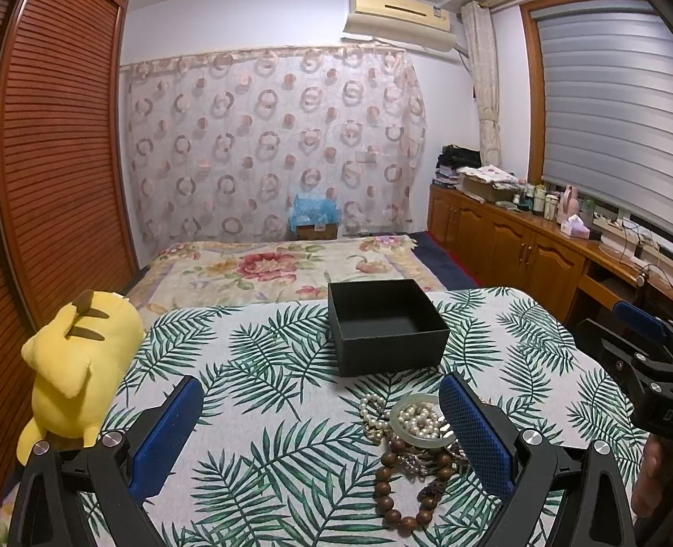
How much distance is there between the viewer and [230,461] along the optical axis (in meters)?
0.211

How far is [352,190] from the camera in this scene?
87.15 inches

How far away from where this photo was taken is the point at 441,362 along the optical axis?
1.118 feet

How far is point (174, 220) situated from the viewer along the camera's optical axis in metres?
1.980

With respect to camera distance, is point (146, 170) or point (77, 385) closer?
point (77, 385)

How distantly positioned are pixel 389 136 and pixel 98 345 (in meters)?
2.218

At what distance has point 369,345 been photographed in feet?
0.988

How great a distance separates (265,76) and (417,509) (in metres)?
2.319

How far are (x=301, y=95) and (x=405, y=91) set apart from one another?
0.813 meters

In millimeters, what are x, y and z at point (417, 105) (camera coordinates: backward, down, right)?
(-1997, -1347, 658)

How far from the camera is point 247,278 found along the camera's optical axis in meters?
1.174

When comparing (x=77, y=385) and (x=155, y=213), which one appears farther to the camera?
(x=155, y=213)

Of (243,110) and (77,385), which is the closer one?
(77,385)

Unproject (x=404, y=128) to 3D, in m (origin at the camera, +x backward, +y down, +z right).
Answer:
(-2.061, -1.146, 0.542)

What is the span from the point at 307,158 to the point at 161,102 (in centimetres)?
122.5

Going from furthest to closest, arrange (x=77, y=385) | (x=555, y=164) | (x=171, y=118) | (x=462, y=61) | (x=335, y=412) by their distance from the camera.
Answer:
(x=462, y=61)
(x=171, y=118)
(x=555, y=164)
(x=77, y=385)
(x=335, y=412)

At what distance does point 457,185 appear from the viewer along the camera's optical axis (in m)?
2.035

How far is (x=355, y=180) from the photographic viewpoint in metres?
2.186

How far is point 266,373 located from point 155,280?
0.976 metres

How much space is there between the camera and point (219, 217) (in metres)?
2.064

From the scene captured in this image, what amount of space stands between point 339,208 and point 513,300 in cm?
188.2

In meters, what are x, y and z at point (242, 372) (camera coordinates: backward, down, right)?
(-0.319, 0.117, -0.111)

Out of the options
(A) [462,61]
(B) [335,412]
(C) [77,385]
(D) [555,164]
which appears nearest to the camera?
(B) [335,412]
